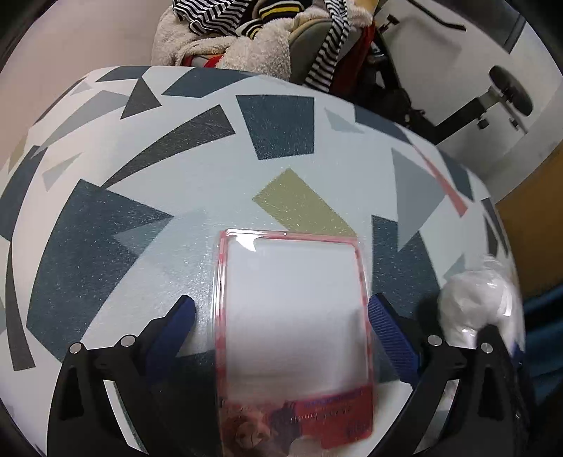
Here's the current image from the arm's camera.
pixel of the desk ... <141, 211>
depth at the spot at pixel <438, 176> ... 25.2 centimeters.
